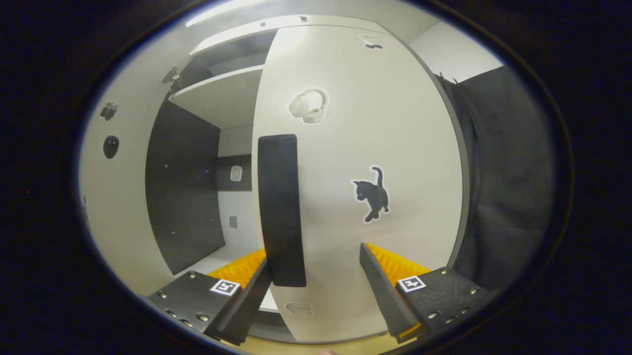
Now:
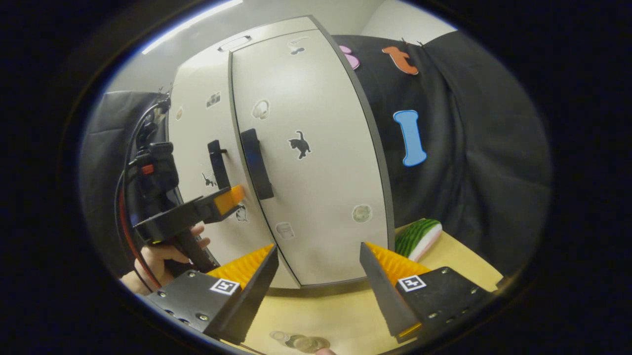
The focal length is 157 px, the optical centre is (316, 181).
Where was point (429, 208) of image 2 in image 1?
hidden
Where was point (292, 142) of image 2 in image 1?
[362, 186]
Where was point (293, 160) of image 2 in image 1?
[352, 224]
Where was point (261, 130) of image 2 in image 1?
[301, 145]
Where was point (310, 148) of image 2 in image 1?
[390, 204]
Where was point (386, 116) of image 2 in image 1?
hidden
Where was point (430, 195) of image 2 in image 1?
hidden
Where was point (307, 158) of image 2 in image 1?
[381, 222]
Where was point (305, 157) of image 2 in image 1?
[378, 221]
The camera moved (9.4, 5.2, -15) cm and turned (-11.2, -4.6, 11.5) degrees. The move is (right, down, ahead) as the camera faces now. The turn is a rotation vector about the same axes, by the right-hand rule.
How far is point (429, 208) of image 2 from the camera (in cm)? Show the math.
Match in image 1: hidden, so can't triangulate
Depth by eye ≈ 64.9 cm
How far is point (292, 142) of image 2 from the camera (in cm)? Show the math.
Match in image 1: (362, 186)
Lens distortion: too large to triangulate
Depth by eye ≈ 28.1 cm
